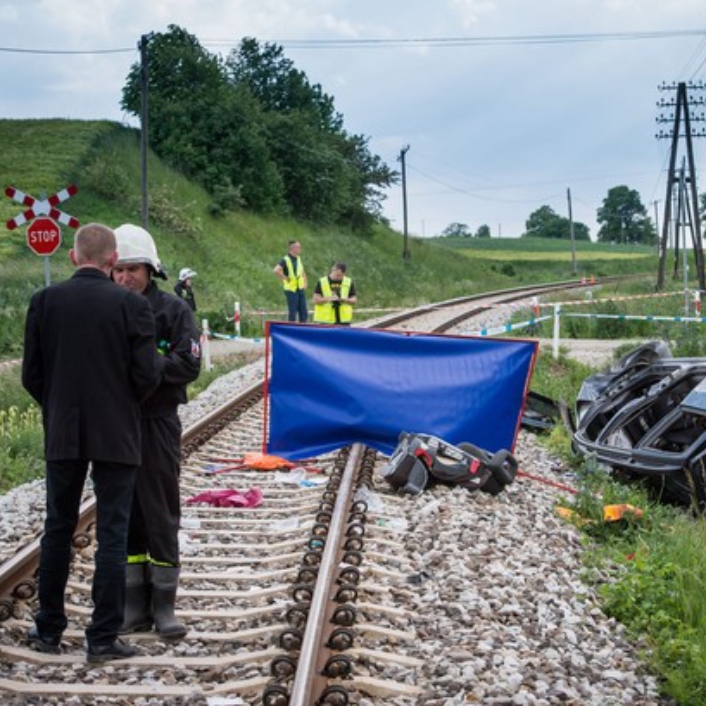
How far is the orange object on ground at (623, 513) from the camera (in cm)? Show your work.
Edges: (602, 513), (643, 513)
Physical span: about 30.9 cm
Span in the image = 643 - 602 = 41 px
Focal length: about 1060 px
Distance = focal length * physical span / span in the image = 1060 * 30.9 / 41 = 798.9 cm
